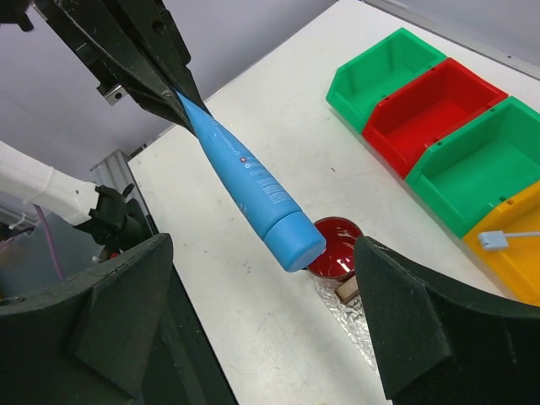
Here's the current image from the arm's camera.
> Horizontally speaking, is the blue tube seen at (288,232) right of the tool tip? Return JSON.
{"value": true}
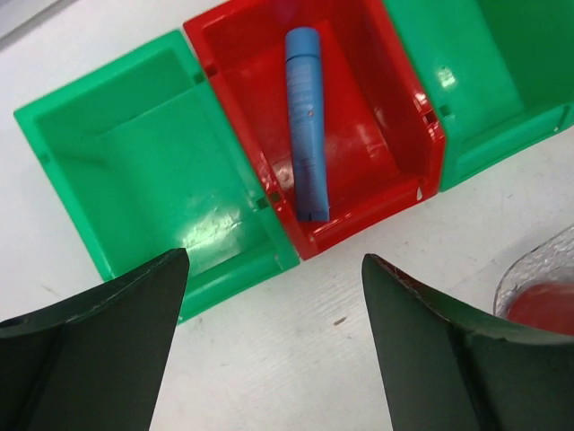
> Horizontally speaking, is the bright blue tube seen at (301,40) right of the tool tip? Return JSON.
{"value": true}
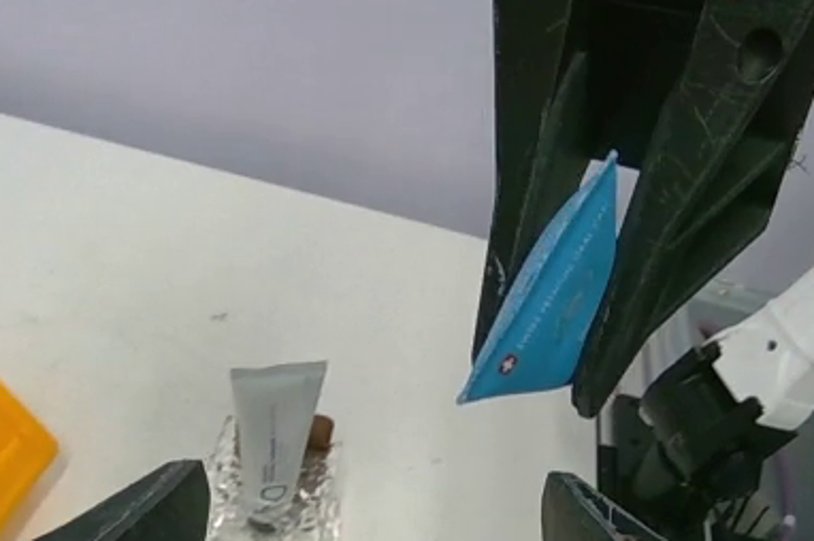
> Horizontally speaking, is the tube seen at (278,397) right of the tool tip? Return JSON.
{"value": false}
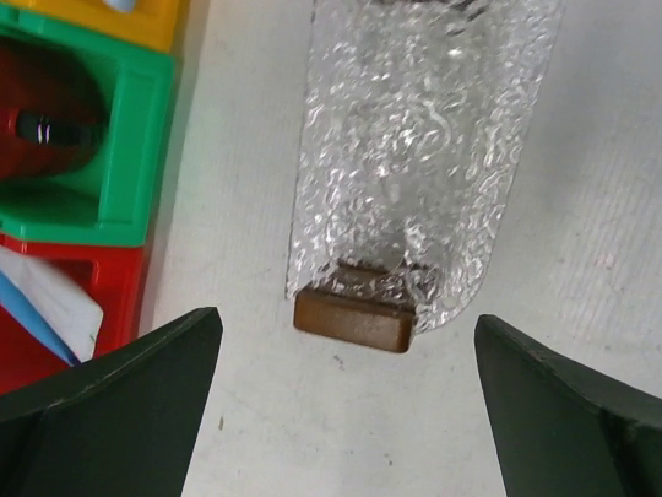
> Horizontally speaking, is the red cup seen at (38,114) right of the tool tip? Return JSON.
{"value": false}
